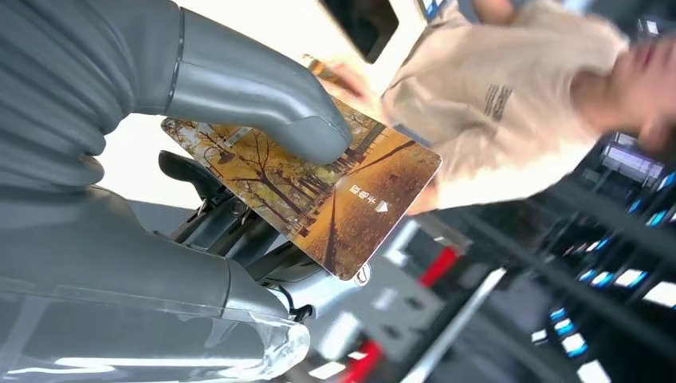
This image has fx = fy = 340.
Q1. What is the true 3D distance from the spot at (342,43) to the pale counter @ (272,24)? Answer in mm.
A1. 117 mm

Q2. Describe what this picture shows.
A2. Grey robotic fingers hold a card printed with an autumn tree scene, while a blurry person in a beige T-shirt stands in the background.

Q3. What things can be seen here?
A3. Grey gripper fingers, a printed card, a person, a white surface, a dark rectangular object

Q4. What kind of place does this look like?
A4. A bright indoor workspace

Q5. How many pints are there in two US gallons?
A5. 16 pints

